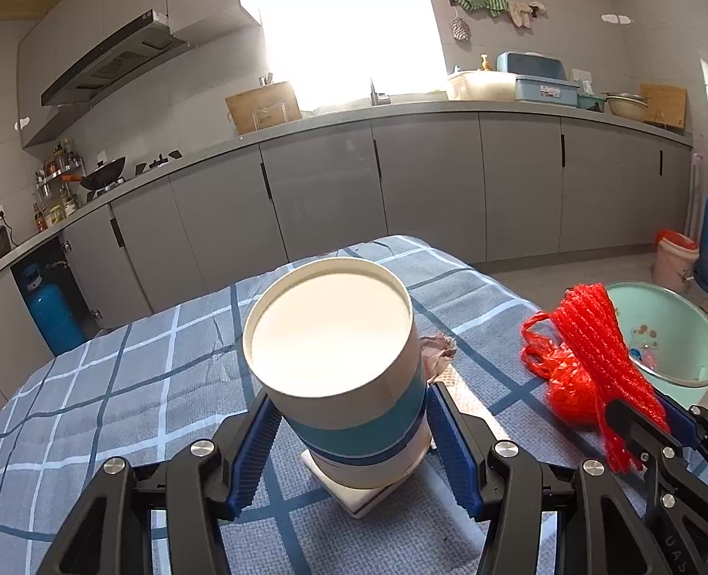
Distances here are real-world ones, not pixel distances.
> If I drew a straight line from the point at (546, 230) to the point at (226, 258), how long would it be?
about 56.5 inches
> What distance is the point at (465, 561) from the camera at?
about 4.8 inches
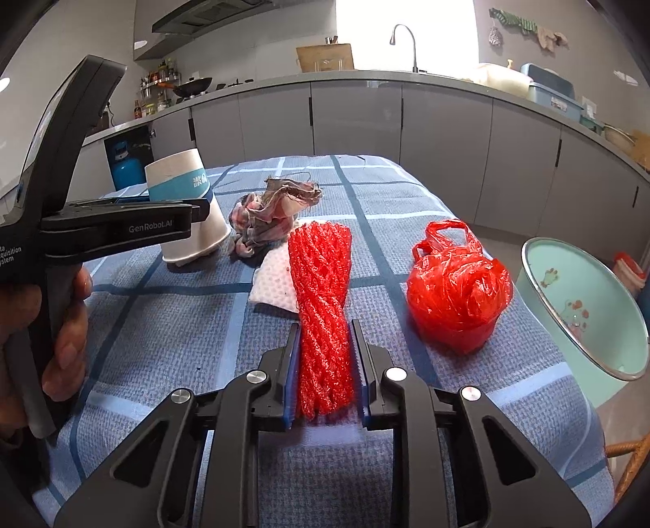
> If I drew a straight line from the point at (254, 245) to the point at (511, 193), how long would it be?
about 50.2 inches
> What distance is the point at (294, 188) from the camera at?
about 6.8 inches
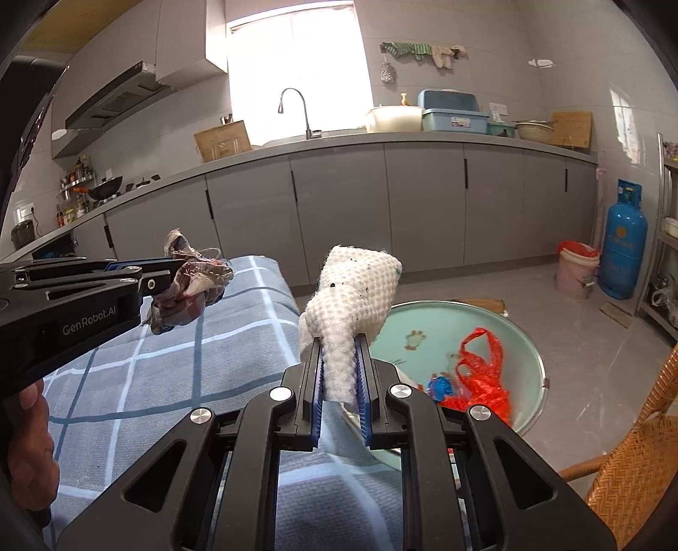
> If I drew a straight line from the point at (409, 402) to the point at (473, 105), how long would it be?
about 70.4 inches
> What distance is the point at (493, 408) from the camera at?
about 8.4 inches
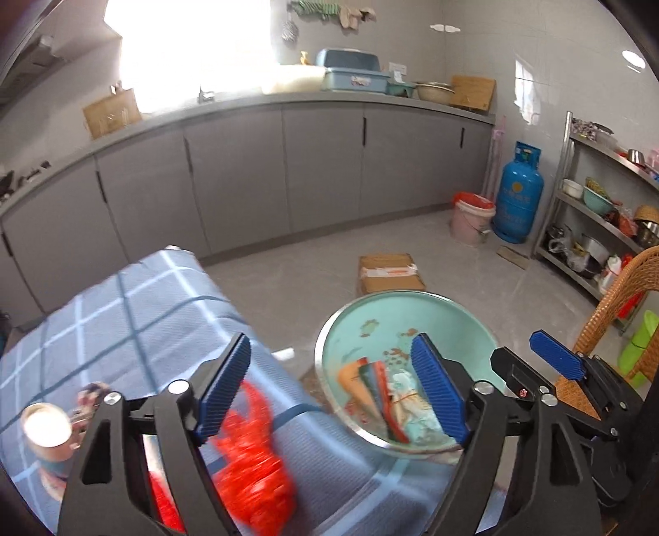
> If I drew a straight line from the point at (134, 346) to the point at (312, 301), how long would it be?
about 31.8 inches
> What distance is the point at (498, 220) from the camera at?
about 54.9 inches
